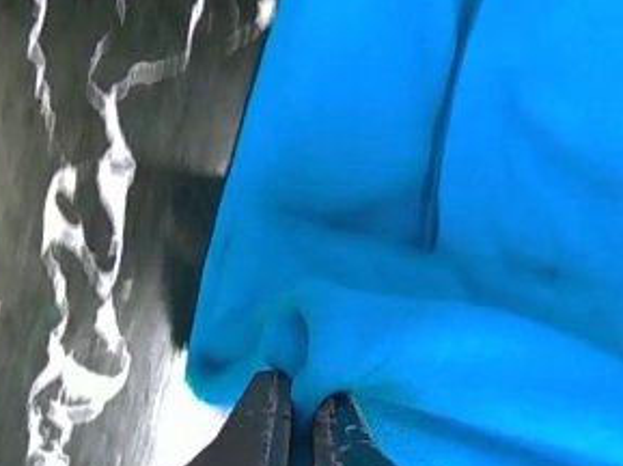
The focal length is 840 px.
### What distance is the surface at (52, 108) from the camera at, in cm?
About 25.1 cm.

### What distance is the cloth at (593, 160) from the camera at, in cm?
Roughly 28.3 cm.

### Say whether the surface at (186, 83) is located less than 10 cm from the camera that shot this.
no

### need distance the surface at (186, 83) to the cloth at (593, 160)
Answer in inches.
Somewhere around 5.4 in.

